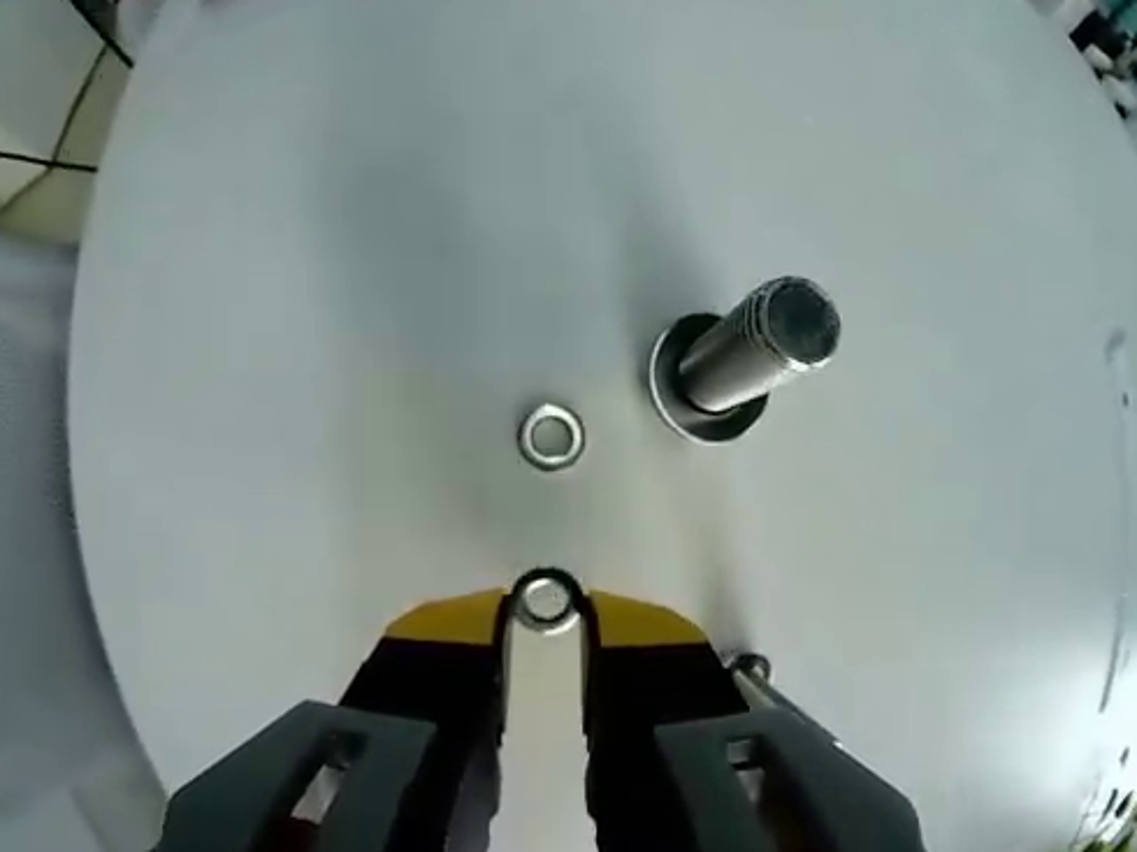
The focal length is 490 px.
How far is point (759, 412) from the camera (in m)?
0.125
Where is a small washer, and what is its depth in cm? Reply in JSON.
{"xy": [551, 416], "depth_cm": 14.3}
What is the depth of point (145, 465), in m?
0.143
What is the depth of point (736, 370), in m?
0.095
